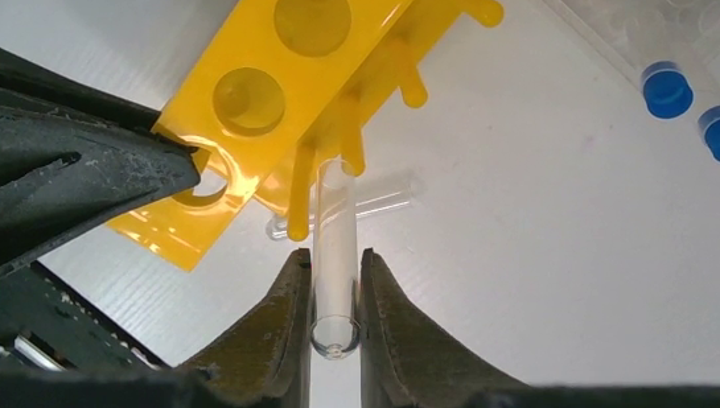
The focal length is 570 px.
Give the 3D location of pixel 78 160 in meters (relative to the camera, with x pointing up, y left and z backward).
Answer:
(0.013, 0.084, -0.166)

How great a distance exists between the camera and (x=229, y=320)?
0.325m

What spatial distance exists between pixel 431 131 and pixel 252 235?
0.109 m

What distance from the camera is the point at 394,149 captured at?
278 millimetres

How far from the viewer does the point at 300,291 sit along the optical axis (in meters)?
0.111

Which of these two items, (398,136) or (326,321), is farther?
(398,136)

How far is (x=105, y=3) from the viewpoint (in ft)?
0.871

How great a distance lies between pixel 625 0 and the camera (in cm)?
24.2

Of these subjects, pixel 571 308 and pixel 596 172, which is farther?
pixel 571 308

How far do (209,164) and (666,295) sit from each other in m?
0.238

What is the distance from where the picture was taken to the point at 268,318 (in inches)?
3.82

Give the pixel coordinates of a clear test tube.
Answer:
(334, 210)

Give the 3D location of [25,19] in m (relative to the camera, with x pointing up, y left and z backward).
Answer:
(0.091, 0.164, -0.272)

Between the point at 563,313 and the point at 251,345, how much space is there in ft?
0.824

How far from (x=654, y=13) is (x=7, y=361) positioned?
0.400 metres

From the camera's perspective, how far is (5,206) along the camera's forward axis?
6.65 inches

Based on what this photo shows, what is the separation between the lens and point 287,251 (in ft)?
1.000

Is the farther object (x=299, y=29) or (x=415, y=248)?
(x=415, y=248)
